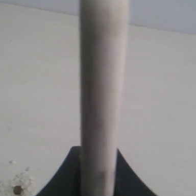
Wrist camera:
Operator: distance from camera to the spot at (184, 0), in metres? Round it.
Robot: About 0.45 metres
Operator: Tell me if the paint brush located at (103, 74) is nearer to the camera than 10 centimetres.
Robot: Yes
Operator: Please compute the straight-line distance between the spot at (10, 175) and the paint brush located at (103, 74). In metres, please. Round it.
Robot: About 0.20 metres
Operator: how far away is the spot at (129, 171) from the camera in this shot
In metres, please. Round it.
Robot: About 0.09 metres
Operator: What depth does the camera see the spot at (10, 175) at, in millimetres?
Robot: About 234 millimetres
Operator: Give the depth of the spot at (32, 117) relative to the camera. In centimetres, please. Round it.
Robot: About 29 centimetres
